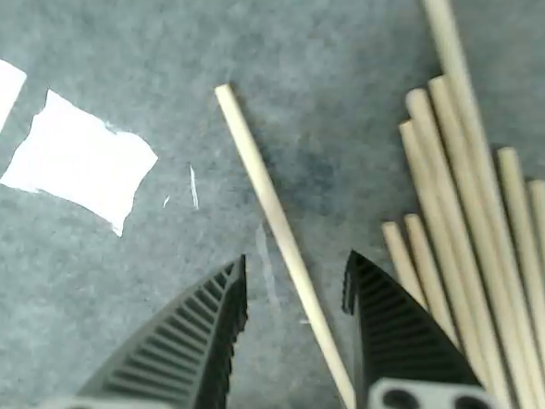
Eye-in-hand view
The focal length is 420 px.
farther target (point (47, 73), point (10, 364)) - Point (10, 364).
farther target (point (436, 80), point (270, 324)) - Point (270, 324).
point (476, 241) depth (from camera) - 0.147 m.
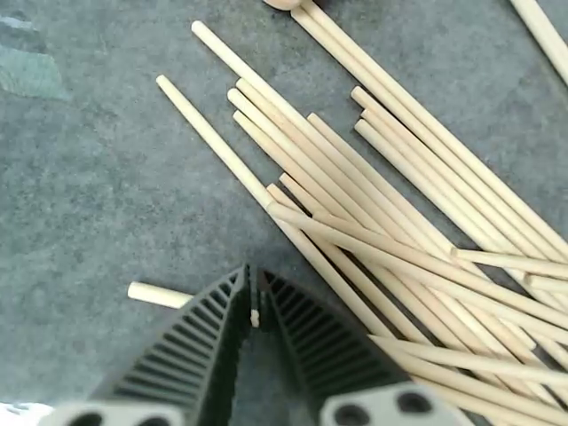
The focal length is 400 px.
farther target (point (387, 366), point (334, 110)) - Point (334, 110).
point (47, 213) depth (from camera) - 0.145 m.
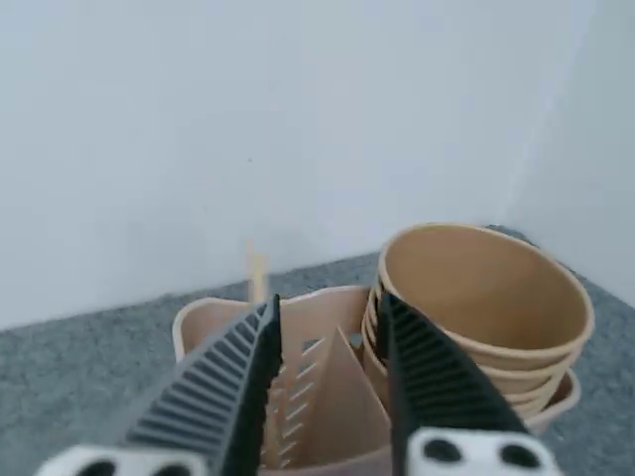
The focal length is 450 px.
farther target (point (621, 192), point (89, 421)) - Point (621, 192).
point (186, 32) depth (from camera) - 0.312 m.
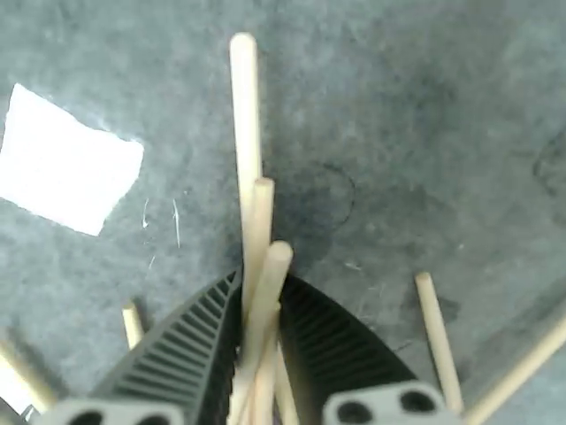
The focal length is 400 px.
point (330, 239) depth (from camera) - 0.117 m.
